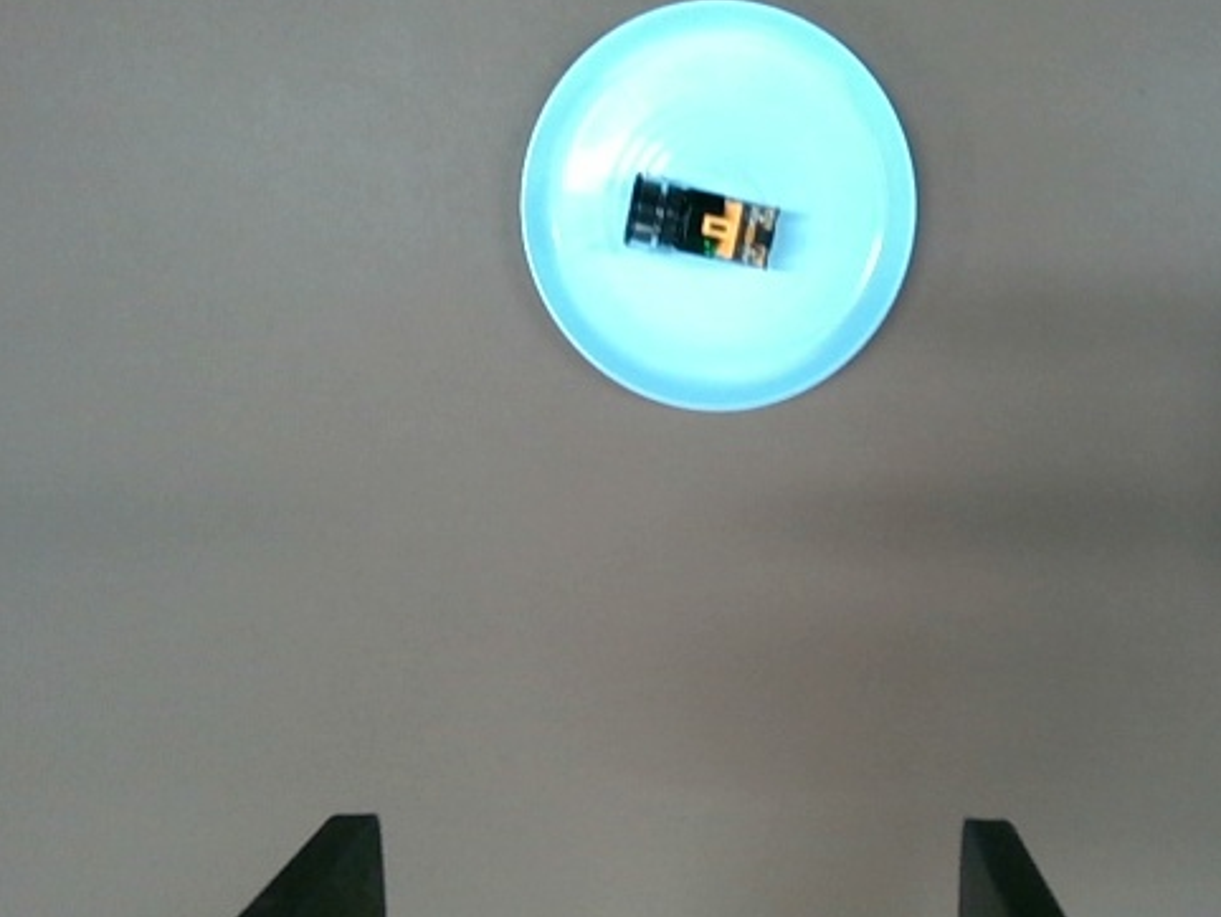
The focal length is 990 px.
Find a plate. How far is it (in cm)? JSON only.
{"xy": [675, 345], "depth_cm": 49.0}
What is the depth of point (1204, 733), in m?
0.55
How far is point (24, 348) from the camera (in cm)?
50.5
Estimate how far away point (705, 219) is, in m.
0.44
